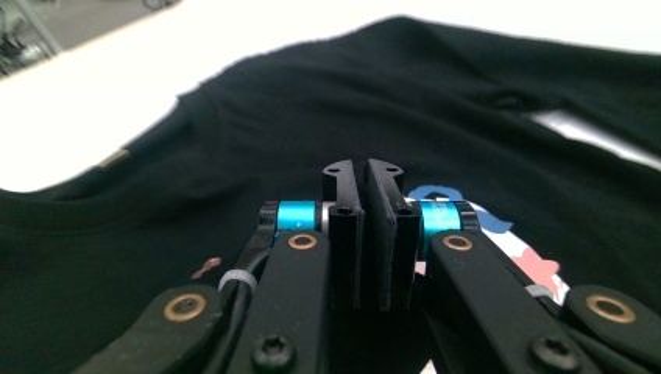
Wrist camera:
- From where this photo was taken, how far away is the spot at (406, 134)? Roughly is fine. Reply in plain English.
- The z-distance from the camera to the spot at (406, 134) is 20 centimetres.
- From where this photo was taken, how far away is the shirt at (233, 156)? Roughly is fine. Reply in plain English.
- The z-distance from the camera to the shirt at (233, 156) is 20 centimetres.
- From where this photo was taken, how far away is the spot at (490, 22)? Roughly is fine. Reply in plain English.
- The z-distance from the camera to the spot at (490, 22) is 30 centimetres.
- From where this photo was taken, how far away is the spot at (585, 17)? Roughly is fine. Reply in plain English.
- The z-distance from the camera to the spot at (585, 17) is 30 centimetres.
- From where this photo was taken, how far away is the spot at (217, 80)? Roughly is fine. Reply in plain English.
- The z-distance from the camera to the spot at (217, 80) is 23 centimetres.
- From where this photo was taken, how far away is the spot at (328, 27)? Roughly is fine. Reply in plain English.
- The z-distance from the camera to the spot at (328, 27) is 30 centimetres.
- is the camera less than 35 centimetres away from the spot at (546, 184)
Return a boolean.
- True
